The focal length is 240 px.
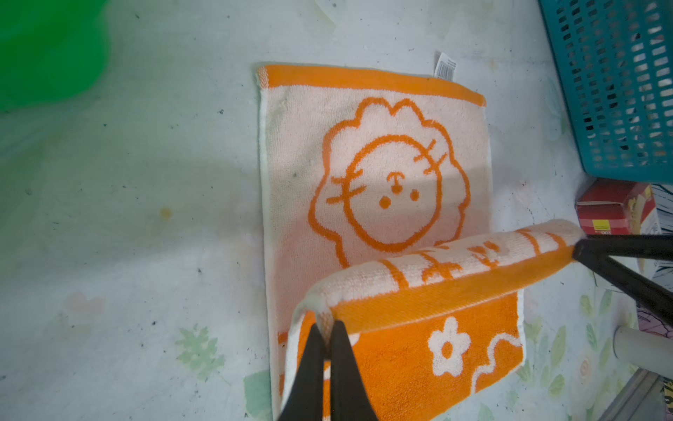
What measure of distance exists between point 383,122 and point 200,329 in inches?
7.89

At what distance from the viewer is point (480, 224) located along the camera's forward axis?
0.838 feet

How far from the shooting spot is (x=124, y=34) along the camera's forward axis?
0.453ft

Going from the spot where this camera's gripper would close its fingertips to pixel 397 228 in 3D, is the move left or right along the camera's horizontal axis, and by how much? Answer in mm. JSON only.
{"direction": "right", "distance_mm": 63}

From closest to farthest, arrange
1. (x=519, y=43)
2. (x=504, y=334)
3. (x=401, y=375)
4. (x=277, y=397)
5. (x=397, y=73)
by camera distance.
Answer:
(x=277, y=397)
(x=401, y=375)
(x=397, y=73)
(x=504, y=334)
(x=519, y=43)

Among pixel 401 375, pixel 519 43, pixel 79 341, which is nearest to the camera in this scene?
pixel 79 341

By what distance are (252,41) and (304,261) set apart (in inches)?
5.99

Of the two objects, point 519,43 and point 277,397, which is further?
point 519,43

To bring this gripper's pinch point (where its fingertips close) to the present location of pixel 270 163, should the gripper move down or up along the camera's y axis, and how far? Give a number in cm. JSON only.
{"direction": "up", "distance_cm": 7.7}

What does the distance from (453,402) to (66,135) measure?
1.131 ft

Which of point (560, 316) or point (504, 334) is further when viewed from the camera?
point (560, 316)

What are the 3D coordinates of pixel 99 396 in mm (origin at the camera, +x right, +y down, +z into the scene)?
(-125, 99, 129)

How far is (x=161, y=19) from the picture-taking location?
0.478 feet

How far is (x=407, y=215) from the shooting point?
0.216 m

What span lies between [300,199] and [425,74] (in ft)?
0.564

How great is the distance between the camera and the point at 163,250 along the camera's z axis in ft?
0.468

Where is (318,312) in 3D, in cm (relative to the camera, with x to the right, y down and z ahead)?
(-0.4, 4.2, 9.6)

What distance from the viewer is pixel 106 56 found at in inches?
5.29

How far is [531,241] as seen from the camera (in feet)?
0.560

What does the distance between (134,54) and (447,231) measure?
0.276 m

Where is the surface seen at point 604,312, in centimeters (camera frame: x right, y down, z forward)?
(42.8, 15.9, 36.5)

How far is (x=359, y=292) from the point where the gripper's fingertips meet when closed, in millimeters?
24

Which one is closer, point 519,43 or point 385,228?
point 385,228

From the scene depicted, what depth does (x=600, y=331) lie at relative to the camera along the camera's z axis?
35.8cm

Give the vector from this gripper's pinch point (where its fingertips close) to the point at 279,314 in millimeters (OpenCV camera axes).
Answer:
(-34, 23, 74)

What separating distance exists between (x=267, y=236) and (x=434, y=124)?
0.617ft

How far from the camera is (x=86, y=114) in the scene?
13.0 cm
